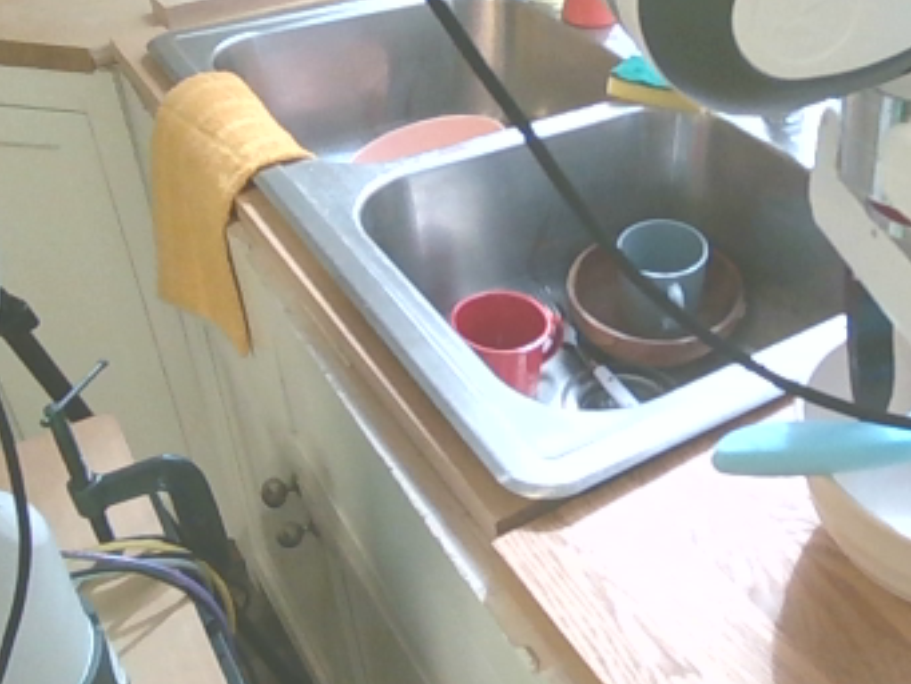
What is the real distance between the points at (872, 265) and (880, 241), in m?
0.017
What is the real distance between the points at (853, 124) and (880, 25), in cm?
8.6
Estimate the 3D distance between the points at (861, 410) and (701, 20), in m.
0.304
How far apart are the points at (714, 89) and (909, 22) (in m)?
0.063
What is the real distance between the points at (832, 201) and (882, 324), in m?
0.069
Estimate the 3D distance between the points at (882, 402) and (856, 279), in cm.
7.9
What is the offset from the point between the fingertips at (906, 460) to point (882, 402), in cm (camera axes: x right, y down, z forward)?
-0.3, -2.7, 2.9
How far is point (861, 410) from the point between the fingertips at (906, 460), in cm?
4.0
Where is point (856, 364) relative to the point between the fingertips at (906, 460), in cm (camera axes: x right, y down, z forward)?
-2.2, -4.8, 1.3
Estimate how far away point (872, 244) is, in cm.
47.7
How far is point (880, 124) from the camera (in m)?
0.393
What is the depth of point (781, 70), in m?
0.329
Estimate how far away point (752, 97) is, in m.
0.338
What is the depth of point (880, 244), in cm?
46.9
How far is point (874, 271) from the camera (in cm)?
47.9
